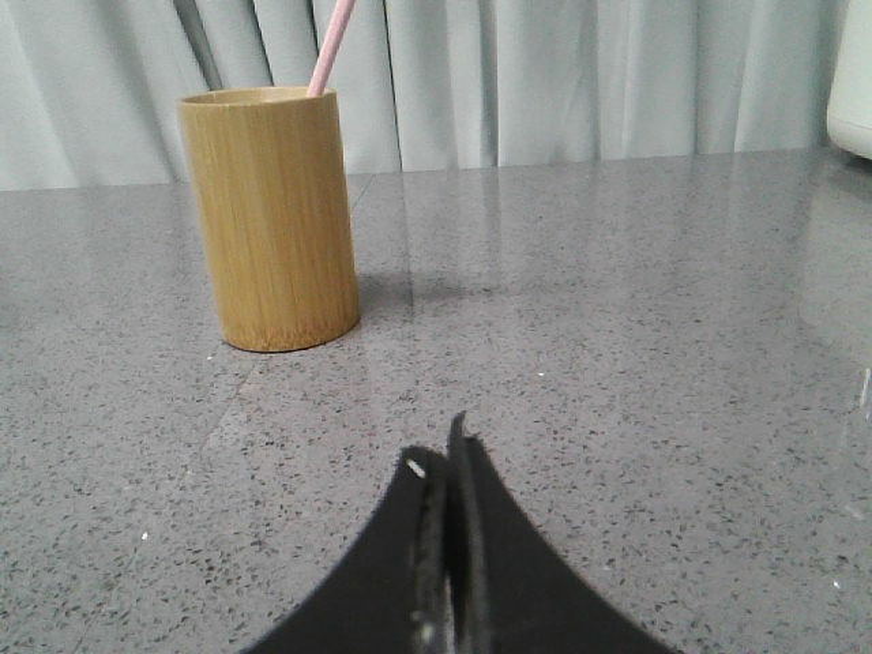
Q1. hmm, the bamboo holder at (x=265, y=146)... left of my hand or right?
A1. I'm going with left.

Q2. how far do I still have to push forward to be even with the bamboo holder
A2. 22.9 cm forward.

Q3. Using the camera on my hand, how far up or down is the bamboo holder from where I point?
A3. Go 3.2 cm up.

